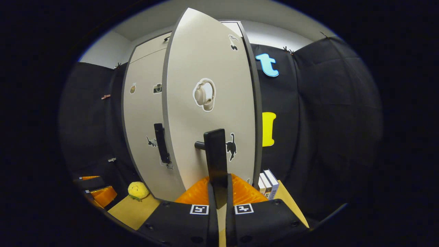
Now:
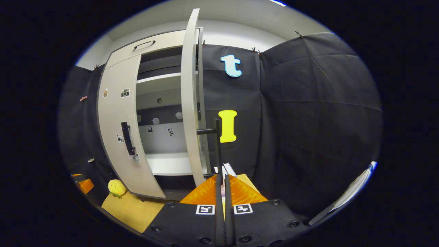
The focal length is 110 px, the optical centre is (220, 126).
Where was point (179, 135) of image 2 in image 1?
hidden
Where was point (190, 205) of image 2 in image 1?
on the gripper
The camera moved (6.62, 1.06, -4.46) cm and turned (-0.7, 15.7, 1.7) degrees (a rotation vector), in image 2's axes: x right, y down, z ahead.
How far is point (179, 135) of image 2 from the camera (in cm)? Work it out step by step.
Same point in image 1: hidden, so can't triangulate
Depth by eye ≈ 67.1 cm
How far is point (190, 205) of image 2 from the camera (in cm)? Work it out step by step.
Same point in image 1: it moves with the camera, so can't triangulate
Depth by eye ≈ 6.0 cm
